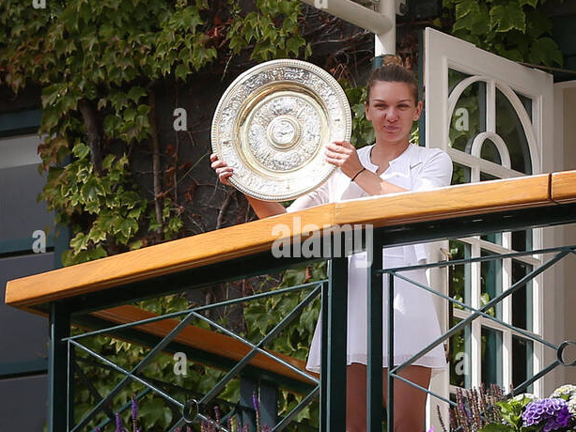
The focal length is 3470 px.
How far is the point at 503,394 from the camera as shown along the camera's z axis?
8.18 metres

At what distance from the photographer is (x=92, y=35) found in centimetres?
1546

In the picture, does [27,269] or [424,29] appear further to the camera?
[27,269]

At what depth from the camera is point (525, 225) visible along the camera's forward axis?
7.79m

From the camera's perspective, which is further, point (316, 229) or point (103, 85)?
point (103, 85)

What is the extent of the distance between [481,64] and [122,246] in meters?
2.37

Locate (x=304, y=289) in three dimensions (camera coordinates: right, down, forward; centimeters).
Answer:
(4, 19, 896)

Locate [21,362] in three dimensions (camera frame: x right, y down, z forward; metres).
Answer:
(-1.20, 0.66, 15.66)

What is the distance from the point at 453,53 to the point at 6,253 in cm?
347

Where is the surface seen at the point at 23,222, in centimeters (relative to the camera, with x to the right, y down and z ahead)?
(-121, 3, 1597)

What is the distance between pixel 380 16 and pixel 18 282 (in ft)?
14.1

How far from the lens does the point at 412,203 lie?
808 cm

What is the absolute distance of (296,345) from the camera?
46.9 ft

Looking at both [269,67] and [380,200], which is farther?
[269,67]

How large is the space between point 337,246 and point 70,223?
285 inches

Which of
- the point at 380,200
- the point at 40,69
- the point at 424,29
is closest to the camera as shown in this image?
the point at 380,200

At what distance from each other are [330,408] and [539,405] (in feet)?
2.40

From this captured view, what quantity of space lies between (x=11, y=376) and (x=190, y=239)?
23.7 ft

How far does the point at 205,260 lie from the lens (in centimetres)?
860

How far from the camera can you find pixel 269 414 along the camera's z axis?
11092 millimetres

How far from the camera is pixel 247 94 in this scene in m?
9.83

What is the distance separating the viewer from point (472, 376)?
1291cm

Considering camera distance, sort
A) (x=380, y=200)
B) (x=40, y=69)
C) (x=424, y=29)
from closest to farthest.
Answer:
(x=380, y=200)
(x=424, y=29)
(x=40, y=69)
